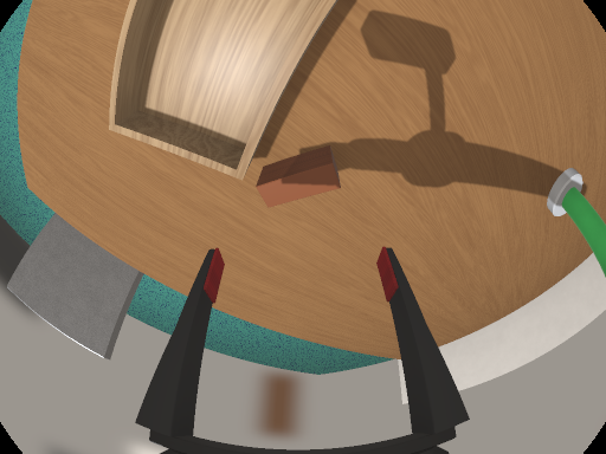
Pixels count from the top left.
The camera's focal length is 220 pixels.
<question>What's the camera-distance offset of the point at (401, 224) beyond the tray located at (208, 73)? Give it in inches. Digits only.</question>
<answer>4.5</answer>
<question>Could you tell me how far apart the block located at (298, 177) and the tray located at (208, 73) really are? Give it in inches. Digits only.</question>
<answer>4.7</answer>
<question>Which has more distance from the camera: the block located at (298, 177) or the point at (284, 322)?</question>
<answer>point at (284, 322)</answer>
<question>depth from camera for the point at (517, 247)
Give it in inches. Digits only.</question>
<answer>11.3</answer>
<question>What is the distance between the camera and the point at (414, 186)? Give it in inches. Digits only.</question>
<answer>8.7</answer>
